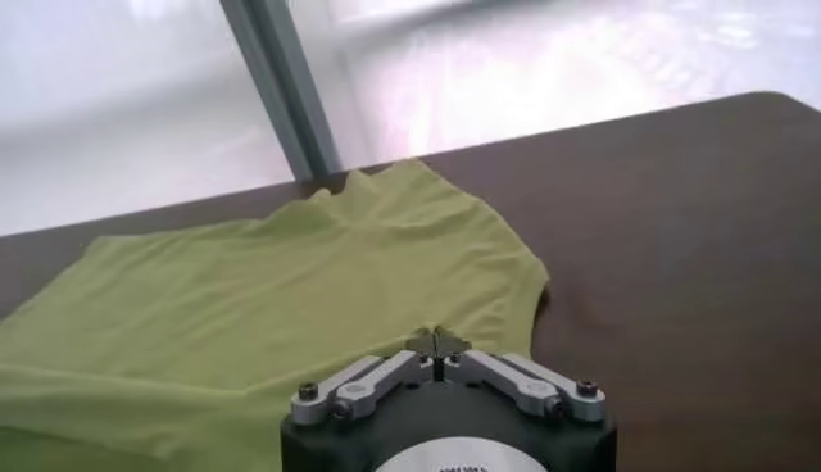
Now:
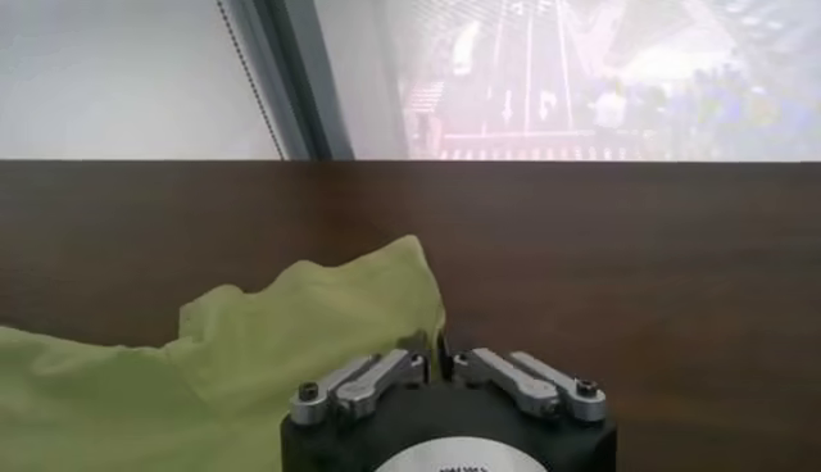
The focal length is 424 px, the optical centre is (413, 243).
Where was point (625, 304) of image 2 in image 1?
[522, 215]
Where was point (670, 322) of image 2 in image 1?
[545, 218]
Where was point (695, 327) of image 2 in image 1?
[557, 217]
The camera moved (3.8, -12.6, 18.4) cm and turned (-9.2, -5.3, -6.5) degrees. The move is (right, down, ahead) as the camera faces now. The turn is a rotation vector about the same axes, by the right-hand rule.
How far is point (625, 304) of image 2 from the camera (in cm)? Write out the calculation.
Match in image 1: (522, 215)
Lens distortion: small
Corrected for the turn = (522, 215) rotated by (9.2, 5.3, 6.5) degrees = (574, 159)
Shift in y = 159 - 304 = -145 px
Pixels from centre = 159 - 243 = -84 px
Depth = (focal length · move down - pixels from centre · move ahead) / shift = (424 · (-12.6) - (-84) · 18.4) / (-145) = (-5342.4 - (-1545.6)) / (-145) = -3796.8 / (-145) = 26.2 cm
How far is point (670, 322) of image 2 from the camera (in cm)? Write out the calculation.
Match in image 1: (545, 218)
Lens distortion: small
Corrected for the turn = (545, 218) rotated by (9.2, 5.3, 6.5) degrees = (599, 165)
Shift in y = 165 - 322 = -157 px
Pixels from centre = 165 - 243 = -78 px
Depth = (focal length · move down - pixels from centre · move ahead) / shift = (424 · (-12.6) - (-78) · 18.4) / (-157) = (-5342.4 - (-1435.2)) / (-157) = -3907.2 / (-157) = 24.9 cm
